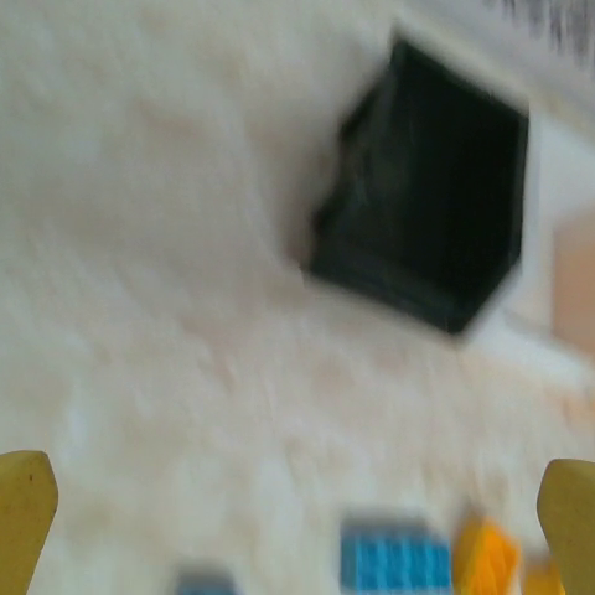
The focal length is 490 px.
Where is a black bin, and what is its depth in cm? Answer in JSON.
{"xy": [419, 223], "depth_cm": 37.4}
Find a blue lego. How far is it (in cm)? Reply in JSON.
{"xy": [386, 560], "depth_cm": 27.3}
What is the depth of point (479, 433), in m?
0.349
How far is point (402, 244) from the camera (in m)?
0.360
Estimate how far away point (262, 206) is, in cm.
33.8
